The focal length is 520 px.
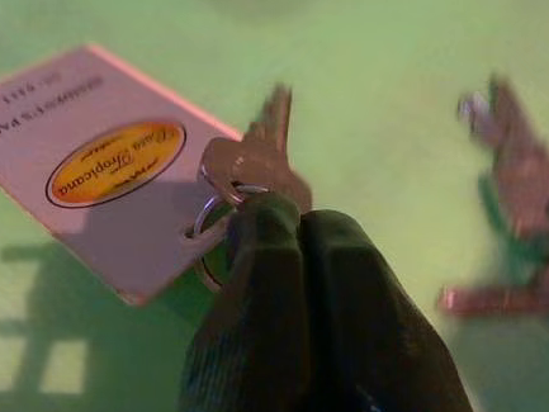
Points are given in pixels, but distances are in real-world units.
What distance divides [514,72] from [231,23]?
0.09 meters

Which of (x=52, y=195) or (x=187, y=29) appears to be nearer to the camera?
(x=52, y=195)

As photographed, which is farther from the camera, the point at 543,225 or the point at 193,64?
the point at 193,64

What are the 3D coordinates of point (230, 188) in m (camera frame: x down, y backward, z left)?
(-0.004, -0.129, 0.011)

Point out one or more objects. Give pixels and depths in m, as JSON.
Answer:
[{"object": "white tag card", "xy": [84, 147], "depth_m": 0.137}, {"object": "silver key", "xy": [258, 147], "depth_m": 0.138}]

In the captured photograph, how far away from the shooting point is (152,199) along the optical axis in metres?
0.13

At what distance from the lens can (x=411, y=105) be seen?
0.15 m

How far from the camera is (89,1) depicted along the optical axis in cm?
16.7

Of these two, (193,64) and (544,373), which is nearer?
(544,373)

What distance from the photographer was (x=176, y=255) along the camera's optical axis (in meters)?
0.12

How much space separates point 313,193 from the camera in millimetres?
132

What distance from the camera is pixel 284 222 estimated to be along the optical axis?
0.09 meters

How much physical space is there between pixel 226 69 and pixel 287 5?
1.36 inches

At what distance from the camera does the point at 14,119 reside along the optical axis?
0.455ft

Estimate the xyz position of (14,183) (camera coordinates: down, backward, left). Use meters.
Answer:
(-0.006, -0.124, 0.064)

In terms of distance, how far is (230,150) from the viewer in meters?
0.14

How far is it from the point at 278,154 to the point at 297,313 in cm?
7.7

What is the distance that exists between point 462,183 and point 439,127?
19 millimetres
